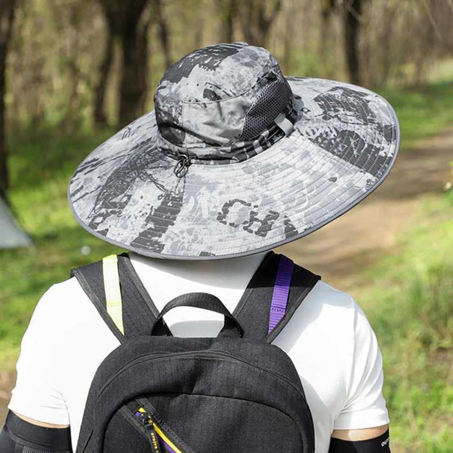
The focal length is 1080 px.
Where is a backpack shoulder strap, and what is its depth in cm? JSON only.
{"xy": [118, 295], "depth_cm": 135.4}
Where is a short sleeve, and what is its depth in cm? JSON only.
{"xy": [41, 366], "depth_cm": 136.4}
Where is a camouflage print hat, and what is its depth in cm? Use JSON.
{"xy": [234, 160], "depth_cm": 141.4}
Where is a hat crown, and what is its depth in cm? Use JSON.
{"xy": [219, 97], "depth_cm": 138.5}
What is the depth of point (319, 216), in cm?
138.5
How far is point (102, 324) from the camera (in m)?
1.356
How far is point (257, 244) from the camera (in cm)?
135.6
